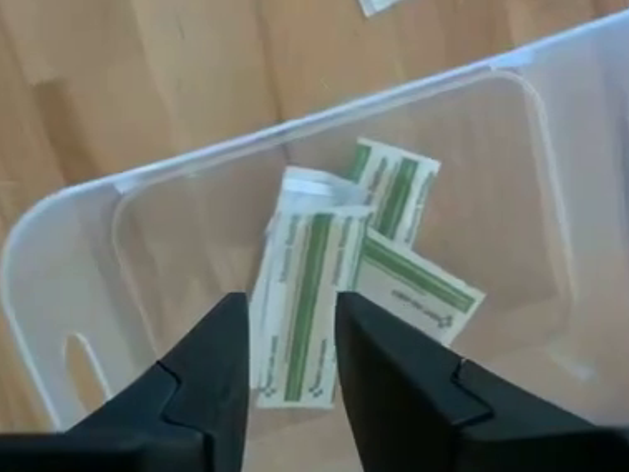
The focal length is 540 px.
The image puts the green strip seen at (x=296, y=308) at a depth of 20.6cm.
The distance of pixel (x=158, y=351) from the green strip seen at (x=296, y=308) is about 5.9cm.
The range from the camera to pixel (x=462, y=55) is 20.9cm.
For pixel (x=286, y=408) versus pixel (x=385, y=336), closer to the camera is pixel (x=385, y=336).
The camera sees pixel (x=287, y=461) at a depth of 22.9cm.
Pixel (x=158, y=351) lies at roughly 21.1cm from the camera.
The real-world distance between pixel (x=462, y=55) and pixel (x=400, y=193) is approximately 5.6cm.
